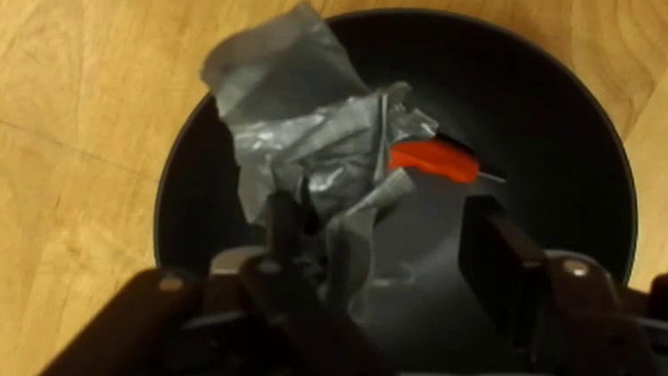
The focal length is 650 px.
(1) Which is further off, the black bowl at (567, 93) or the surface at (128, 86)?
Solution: the surface at (128, 86)
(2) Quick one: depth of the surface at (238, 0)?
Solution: about 27.5 cm
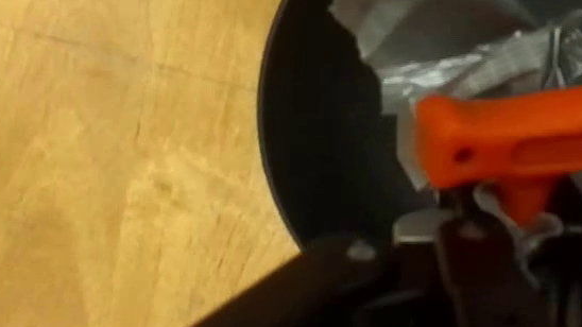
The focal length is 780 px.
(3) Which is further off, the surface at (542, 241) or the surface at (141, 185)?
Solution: the surface at (141, 185)
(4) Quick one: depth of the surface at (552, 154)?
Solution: about 13.9 cm
